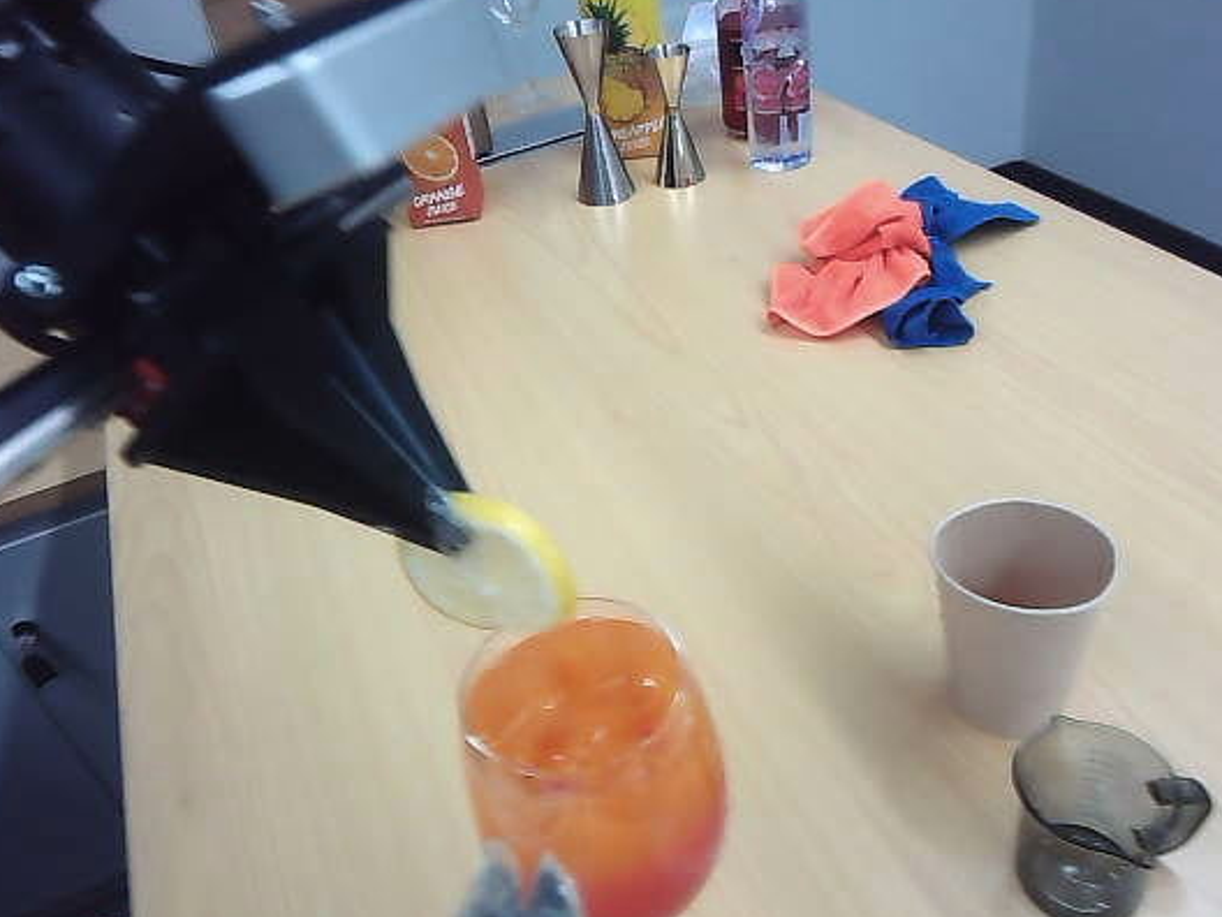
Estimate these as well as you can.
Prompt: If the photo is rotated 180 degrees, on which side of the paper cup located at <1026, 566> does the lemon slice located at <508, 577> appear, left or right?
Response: right

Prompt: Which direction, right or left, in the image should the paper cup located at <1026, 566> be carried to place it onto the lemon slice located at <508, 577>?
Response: left

